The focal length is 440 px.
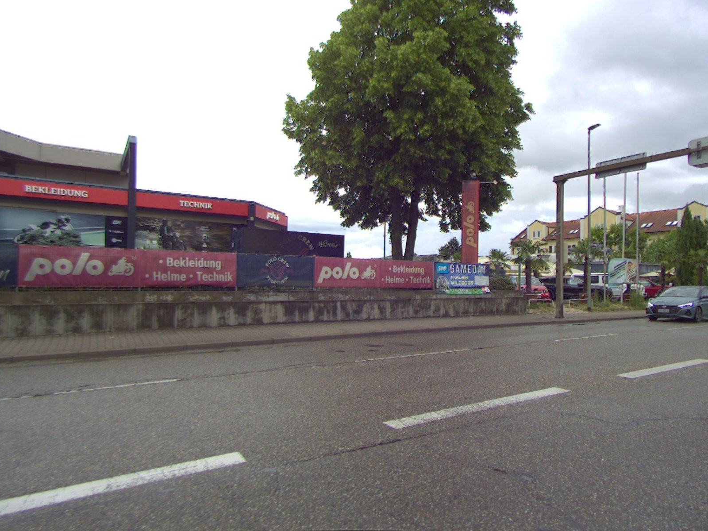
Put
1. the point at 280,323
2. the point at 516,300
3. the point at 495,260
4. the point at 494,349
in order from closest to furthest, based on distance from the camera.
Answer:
the point at 494,349, the point at 280,323, the point at 516,300, the point at 495,260

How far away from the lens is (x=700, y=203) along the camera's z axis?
65.5m

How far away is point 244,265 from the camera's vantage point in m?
12.7

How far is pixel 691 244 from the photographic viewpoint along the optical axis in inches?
1331

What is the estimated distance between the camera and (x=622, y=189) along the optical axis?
24519mm

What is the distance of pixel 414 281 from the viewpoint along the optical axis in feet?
52.8

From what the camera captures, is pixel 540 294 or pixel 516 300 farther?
pixel 540 294

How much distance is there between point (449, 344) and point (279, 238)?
15661 mm

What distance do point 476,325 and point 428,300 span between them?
2.51 meters

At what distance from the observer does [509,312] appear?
17588mm

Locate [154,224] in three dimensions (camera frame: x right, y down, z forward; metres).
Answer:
(-12.16, -2.44, 26.73)

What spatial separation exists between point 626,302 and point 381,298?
16890 mm

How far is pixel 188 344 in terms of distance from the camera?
9586mm

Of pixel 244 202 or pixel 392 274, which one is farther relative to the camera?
pixel 244 202

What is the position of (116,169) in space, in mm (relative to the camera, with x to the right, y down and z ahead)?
(-17803, -6893, 32811)

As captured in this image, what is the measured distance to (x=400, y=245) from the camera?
74.3ft

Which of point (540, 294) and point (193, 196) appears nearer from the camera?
point (540, 294)

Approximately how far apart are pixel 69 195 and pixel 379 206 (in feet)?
56.3

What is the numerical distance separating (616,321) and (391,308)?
8.02 metres

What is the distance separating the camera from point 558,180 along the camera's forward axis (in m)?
17.7

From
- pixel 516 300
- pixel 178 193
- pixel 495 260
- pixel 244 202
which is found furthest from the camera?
pixel 495 260

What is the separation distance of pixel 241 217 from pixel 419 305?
17.5m

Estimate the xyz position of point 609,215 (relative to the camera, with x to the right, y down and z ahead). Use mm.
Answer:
(44543, -8278, 75444)
